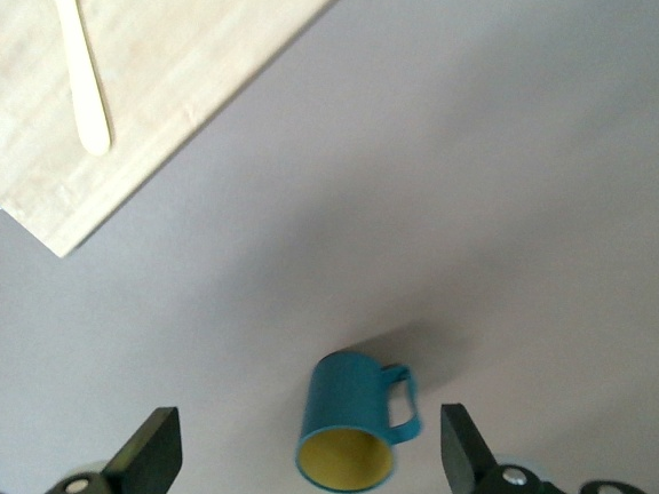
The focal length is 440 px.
- Let me know the depth of the cup seen at column 350, row 424. (Unit: millimeters)
- Roughly 331 mm.
- Let me know the depth of the wooden cutting board seen at column 144, row 87. (Unit: millimeters)
- Roughly 328 mm.
- Let me know the depth of the spot at column 375, row 111. (Unit: millimeters)
- Roughly 336 mm.
- Let me know the depth of the spot at column 581, row 281. (Unit: millimeters)
- Roughly 381 mm.
- Let me know the depth of the spot at column 139, row 128. (Unit: millimeters)
- Roughly 342 mm.
